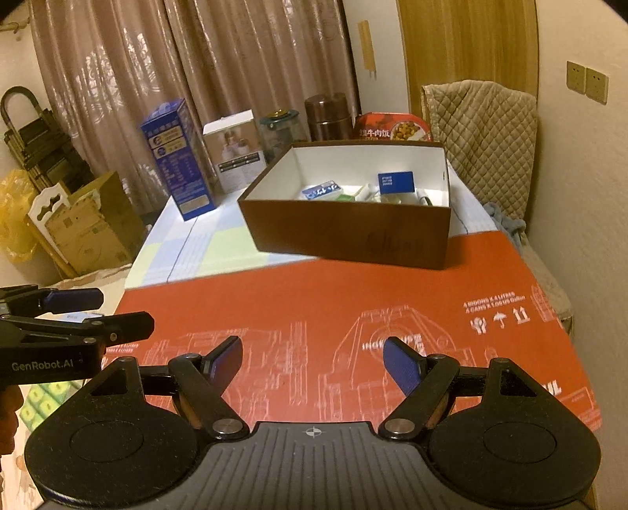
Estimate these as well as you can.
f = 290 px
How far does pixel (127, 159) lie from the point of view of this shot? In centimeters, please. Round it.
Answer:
The depth is 154 centimeters.
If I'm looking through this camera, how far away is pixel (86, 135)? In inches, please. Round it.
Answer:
Maybe 54 inches.
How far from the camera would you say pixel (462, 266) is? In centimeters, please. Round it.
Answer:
I'd say 44 centimeters.
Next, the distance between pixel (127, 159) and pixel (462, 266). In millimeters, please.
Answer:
Just about 1961 millimeters.
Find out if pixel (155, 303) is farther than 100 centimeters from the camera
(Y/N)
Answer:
N
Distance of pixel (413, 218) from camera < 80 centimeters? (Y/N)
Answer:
Y
